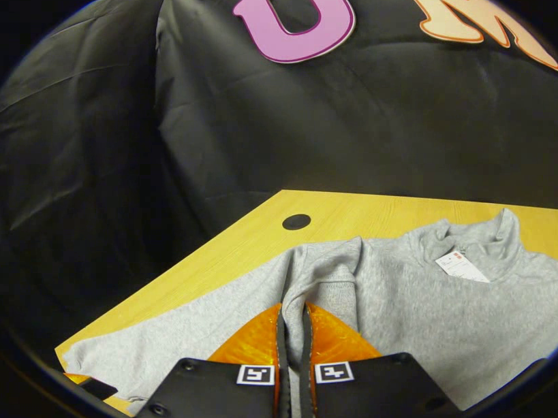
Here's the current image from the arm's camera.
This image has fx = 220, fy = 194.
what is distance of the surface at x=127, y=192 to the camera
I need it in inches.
22.4 in

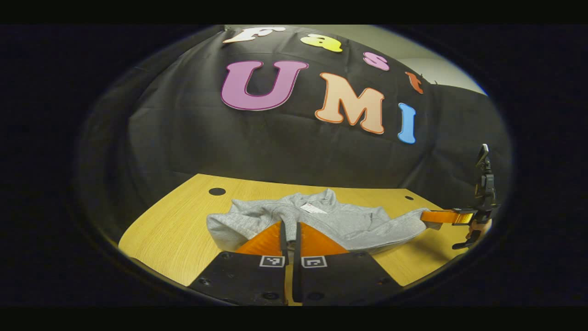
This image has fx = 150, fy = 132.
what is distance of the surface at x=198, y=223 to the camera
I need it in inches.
10.8 in

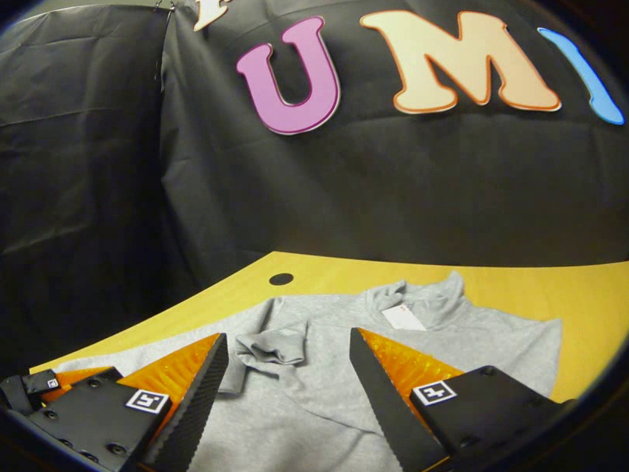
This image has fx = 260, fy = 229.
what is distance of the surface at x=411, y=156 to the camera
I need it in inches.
17.4 in

